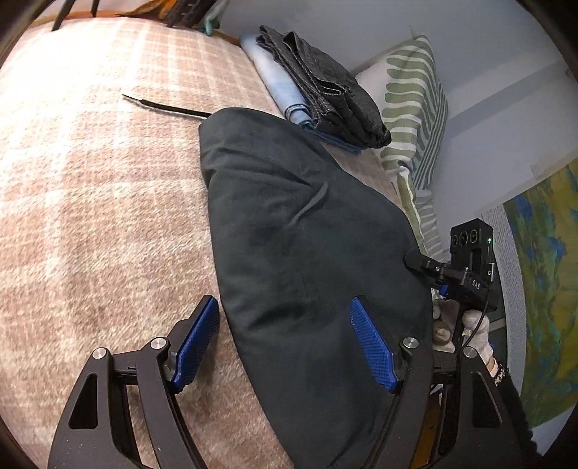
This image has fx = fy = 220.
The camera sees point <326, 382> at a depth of 0.11 m.
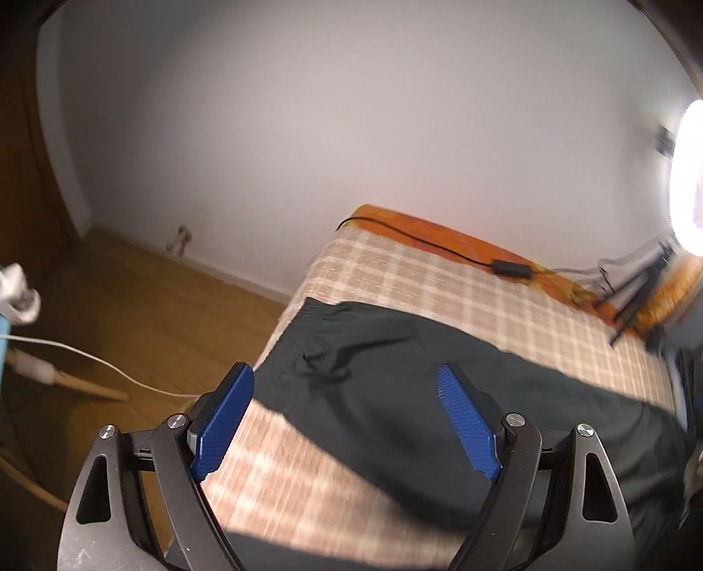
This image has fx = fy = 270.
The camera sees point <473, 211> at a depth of 0.32 m.
